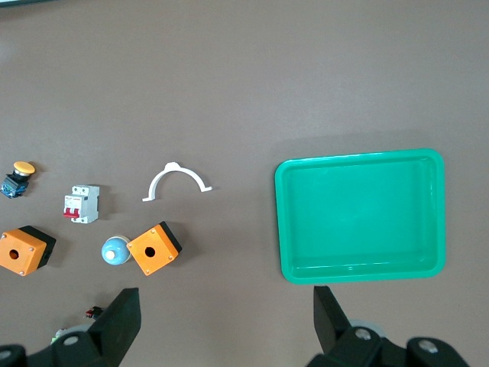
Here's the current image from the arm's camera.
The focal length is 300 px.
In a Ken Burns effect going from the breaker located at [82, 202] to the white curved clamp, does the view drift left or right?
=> Right
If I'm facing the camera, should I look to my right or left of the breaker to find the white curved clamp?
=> Left
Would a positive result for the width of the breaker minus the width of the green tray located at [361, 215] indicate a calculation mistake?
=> Yes
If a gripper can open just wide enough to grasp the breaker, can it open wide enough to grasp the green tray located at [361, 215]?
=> No
